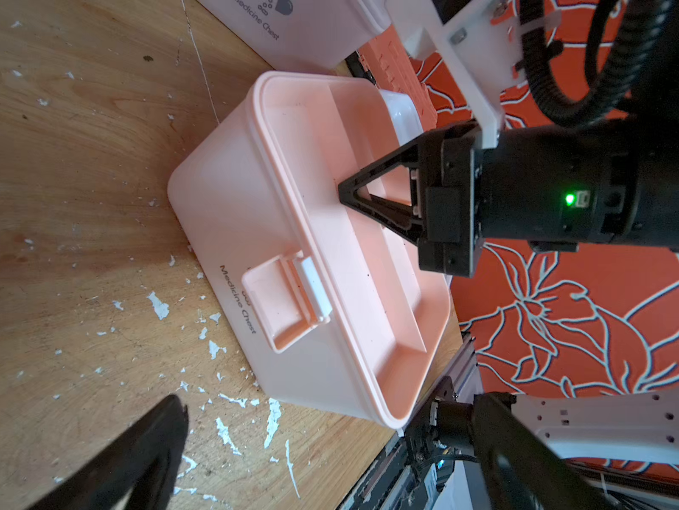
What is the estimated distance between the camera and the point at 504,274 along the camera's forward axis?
0.691m

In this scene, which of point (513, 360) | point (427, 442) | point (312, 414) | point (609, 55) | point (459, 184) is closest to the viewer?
point (609, 55)

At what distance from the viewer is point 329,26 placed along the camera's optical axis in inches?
11.62

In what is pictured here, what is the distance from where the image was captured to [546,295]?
0.645 m

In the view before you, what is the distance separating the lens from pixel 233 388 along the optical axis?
0.239 metres

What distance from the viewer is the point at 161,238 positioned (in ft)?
0.704

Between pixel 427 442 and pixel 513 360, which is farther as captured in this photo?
pixel 513 360

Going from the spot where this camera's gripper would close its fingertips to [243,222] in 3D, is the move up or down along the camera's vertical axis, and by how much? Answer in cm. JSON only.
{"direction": "up", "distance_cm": 6.7}

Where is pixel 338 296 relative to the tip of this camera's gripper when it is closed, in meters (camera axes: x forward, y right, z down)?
(0.066, 0.002, -0.026)

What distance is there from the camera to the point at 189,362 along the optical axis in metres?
0.216

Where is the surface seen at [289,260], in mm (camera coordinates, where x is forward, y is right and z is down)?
(157, -28, 2)

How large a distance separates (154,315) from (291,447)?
172 millimetres

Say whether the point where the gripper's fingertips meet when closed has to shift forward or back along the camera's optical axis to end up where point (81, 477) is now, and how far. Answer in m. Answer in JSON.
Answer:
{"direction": "back", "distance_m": 0.035}

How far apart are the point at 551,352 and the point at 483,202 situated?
0.666 m

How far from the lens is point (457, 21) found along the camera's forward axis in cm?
13.1

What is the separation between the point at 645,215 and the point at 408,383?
0.174 meters

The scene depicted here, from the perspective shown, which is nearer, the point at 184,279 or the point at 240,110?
the point at 240,110

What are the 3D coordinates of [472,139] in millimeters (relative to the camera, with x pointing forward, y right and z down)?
(138, 64, -52)

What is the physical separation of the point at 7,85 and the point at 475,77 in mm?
267

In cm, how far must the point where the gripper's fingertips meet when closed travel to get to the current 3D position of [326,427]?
25.0

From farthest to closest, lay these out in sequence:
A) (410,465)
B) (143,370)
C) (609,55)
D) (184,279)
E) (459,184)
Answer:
(410,465) > (184,279) > (143,370) > (459,184) > (609,55)

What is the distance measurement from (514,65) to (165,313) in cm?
25.8

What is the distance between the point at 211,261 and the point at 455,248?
0.570ft

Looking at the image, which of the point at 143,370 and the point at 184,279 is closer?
the point at 143,370

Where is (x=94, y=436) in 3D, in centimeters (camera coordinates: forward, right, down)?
(16.8, -14.6, 10.1)

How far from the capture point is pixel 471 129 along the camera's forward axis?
146mm

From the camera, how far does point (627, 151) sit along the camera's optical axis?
0.426ft
